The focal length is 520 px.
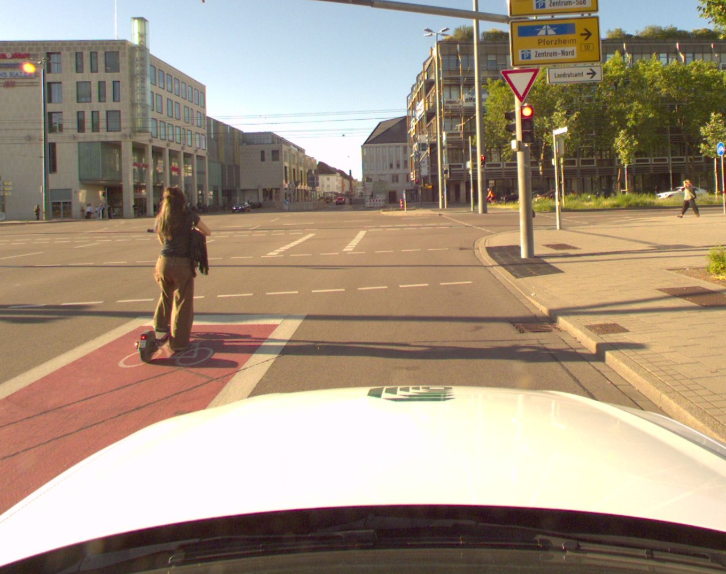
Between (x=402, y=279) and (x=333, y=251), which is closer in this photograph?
(x=402, y=279)

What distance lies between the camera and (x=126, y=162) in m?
62.4

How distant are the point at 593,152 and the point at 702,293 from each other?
2587 inches

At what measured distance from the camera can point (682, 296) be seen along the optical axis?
21.0 ft

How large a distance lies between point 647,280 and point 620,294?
1.06 m

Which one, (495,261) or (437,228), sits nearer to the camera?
(495,261)

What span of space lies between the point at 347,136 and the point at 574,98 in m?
31.1

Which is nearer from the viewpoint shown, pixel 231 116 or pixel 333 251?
pixel 333 251

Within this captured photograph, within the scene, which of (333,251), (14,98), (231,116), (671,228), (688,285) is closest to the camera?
(688,285)

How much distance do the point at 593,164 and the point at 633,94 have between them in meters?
11.1

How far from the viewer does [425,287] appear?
27.1ft

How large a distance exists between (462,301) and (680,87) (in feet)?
213

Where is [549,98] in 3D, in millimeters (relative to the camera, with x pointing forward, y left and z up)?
(55269, -21650, 21115)

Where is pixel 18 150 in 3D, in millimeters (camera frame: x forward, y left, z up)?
(62094, 39857, 15951)

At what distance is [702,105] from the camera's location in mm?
54828

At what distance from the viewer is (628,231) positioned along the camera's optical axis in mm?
15341

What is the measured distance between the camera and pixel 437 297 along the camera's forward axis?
7434mm

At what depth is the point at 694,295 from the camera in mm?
6387

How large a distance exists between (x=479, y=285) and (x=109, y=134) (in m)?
64.7

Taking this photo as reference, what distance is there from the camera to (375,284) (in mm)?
8663

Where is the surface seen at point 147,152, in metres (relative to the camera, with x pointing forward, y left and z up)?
(67.13, 27.37, 17.16)

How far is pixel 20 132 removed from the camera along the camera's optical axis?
2432 inches

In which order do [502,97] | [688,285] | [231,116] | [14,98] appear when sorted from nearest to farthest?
1. [688,285]
2. [231,116]
3. [502,97]
4. [14,98]
